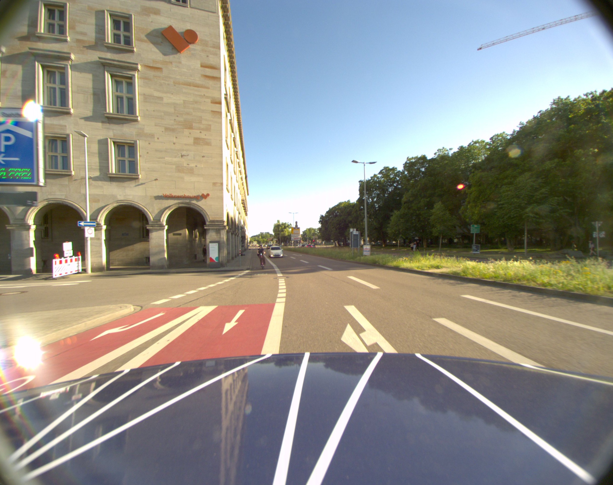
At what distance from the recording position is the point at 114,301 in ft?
23.3

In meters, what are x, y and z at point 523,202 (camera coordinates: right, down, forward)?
(19.43, -3.82, 19.40)

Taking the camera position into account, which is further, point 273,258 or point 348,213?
point 348,213

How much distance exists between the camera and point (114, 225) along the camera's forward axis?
1696 cm

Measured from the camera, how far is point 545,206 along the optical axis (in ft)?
61.5

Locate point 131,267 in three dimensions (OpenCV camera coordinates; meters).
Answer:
(-14.13, 1.77, 17.25)

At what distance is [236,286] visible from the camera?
9.40 meters

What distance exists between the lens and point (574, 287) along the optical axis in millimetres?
6456

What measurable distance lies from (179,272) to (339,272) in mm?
10276

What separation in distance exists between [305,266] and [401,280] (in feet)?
28.3

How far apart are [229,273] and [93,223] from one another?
8.81m

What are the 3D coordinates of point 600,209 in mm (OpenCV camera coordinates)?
(25755, -3070, 18908)

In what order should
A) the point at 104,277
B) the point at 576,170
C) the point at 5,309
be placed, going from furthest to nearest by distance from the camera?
the point at 576,170 > the point at 104,277 > the point at 5,309

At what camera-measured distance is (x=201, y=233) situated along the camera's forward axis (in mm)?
23193

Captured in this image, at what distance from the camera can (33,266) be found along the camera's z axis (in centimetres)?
1317

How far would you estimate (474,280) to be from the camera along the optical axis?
7.50 metres

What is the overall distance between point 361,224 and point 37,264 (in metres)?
51.7

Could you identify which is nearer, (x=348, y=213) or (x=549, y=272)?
(x=549, y=272)

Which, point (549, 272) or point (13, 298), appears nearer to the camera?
point (549, 272)

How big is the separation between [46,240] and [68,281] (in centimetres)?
804

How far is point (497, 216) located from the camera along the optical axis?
26.0m

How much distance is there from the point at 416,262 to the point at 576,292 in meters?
7.81

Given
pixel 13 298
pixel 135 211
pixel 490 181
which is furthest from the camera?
pixel 490 181
